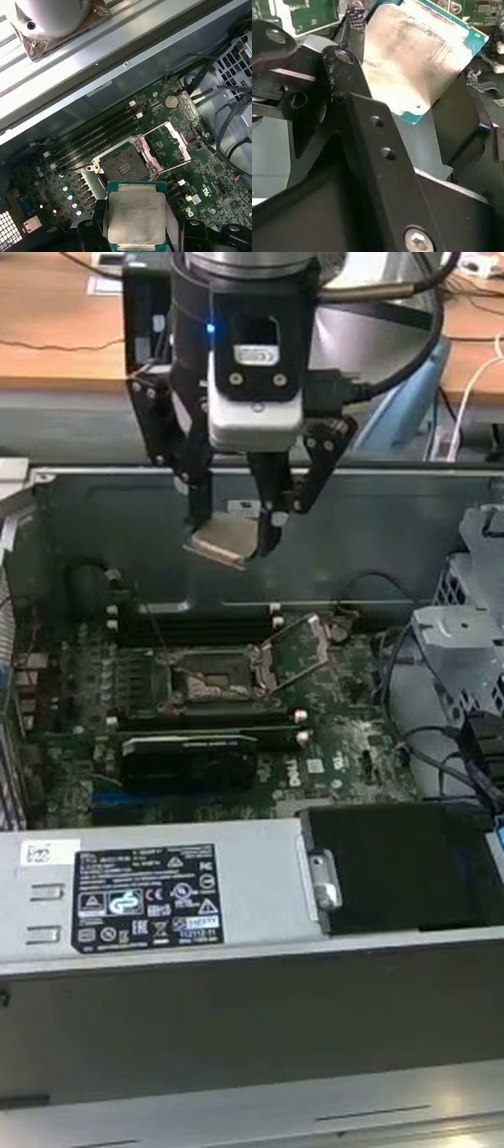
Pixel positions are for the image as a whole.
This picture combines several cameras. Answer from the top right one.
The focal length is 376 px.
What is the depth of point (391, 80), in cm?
15.1
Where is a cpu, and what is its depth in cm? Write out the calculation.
Pixel: (416, 52)
Edges: (365, 28), (451, 81)
Span in pixels = √((451 − 365)² + (81 − 28)²) = 101 px
Actual span ≈ 4.1 cm
Depth = focal length × actual span / span in pixels = 376 × 4.1 / 101 = 15.3 cm
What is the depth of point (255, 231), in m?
0.058
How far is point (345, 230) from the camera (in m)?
0.066
